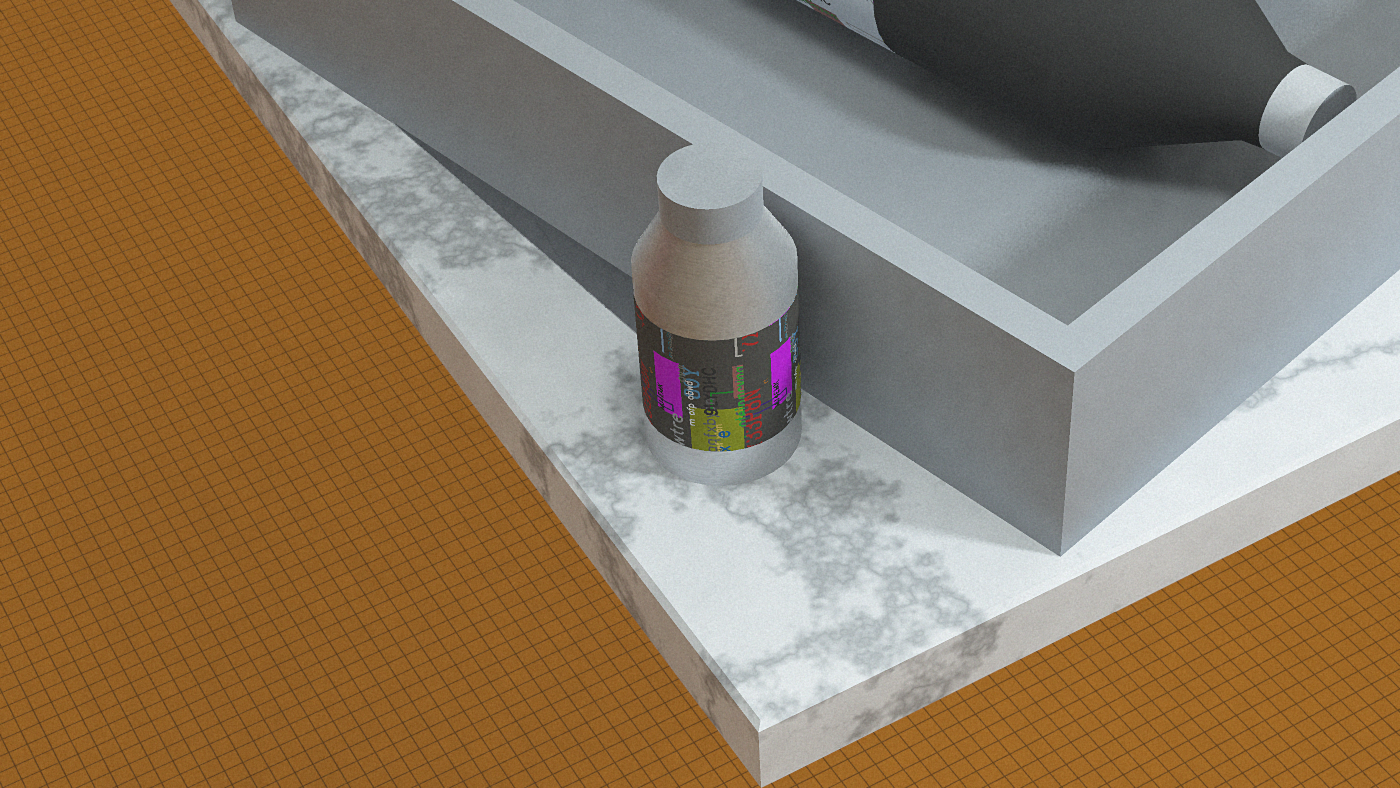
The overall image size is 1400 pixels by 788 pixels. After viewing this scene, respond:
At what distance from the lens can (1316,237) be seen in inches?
30.51

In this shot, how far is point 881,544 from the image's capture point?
0.760 m

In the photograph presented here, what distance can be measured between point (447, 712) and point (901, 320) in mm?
1090

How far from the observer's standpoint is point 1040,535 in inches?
29.71

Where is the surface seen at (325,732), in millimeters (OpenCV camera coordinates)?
(-260, 235, 1777)

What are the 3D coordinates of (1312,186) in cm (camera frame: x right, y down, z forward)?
(18.1, -6.1, 75.5)

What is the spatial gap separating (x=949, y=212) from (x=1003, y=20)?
0.067 metres

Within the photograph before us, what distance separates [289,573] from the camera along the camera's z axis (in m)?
1.885

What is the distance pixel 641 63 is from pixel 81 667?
1041 mm

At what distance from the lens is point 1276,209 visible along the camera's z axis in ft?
2.447

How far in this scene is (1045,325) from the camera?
0.715 meters

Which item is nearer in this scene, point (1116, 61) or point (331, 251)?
point (1116, 61)

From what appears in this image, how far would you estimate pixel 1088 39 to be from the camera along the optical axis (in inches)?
32.41

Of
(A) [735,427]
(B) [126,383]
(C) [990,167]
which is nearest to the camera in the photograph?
(A) [735,427]

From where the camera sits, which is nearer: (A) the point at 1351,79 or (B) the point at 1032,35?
(B) the point at 1032,35

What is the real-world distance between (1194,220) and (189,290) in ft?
4.574

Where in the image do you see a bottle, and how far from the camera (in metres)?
(717, 321), 0.733 metres

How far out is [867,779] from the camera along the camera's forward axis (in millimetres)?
1726
